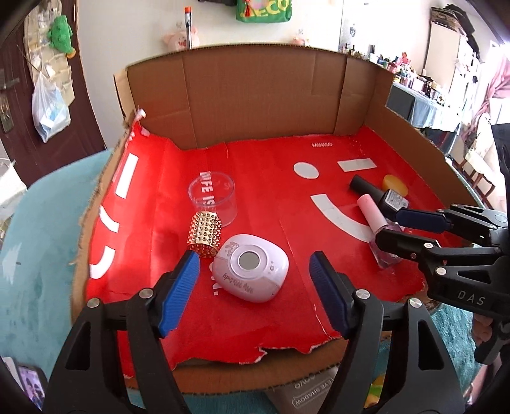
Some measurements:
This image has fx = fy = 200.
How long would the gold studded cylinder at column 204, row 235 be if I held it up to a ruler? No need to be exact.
4 centimeters

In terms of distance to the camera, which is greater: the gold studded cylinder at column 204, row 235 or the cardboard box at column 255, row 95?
the cardboard box

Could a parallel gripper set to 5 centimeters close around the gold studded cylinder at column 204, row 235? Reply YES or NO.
YES

